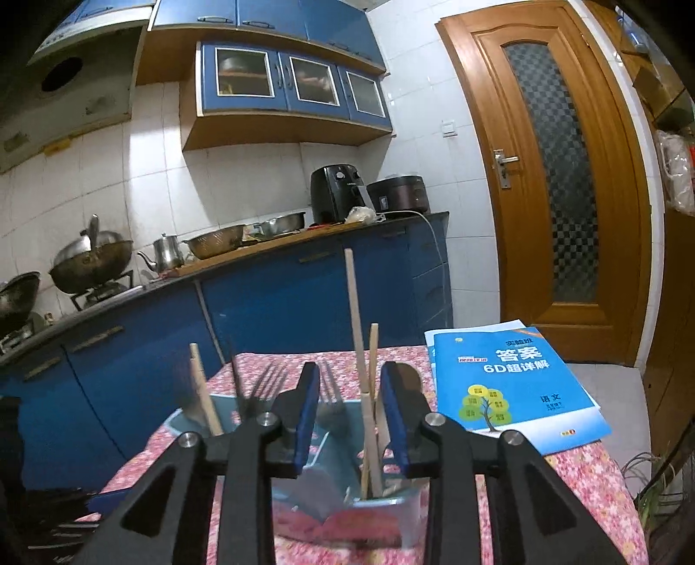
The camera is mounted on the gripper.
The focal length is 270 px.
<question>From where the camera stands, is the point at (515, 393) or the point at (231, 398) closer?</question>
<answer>point at (231, 398)</answer>
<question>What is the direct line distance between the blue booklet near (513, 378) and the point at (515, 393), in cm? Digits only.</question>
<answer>3.3</answer>
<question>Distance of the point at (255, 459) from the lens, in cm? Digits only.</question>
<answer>5.8</answer>
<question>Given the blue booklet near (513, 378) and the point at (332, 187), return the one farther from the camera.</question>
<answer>point at (332, 187)</answer>
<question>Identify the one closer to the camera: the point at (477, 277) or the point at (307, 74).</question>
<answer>point at (307, 74)</answer>
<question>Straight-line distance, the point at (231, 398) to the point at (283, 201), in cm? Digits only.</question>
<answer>121.2</answer>
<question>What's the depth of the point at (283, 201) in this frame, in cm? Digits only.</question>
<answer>124.1</answer>
